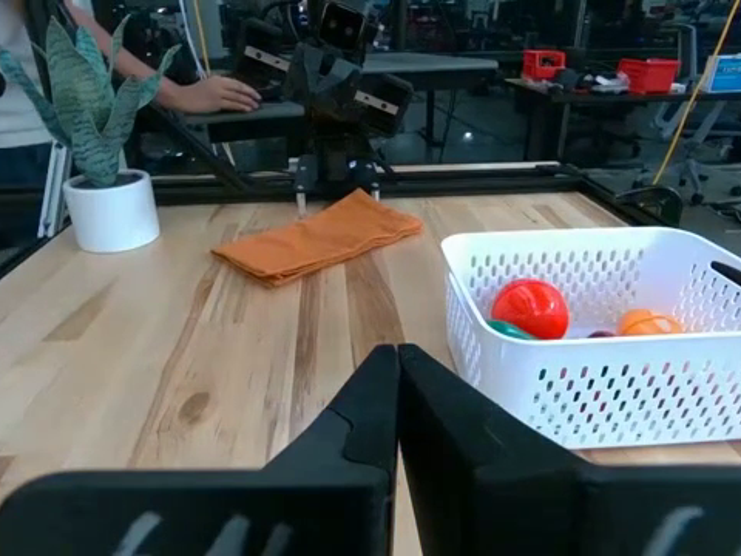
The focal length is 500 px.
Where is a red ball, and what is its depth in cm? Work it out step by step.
Position in the image: (531, 306)
Endpoints: (500, 292), (566, 321)
Size in pixels = √((566 − 500)² + (321 − 292)²) = 72 px
Real size ≈ 5.1 cm
Distance = focal length × real size / size in pixels = 500 × 5.1 / 72 = 35.4 cm
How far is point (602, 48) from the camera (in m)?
3.340
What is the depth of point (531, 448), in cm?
6.2
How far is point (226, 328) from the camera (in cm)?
42.4
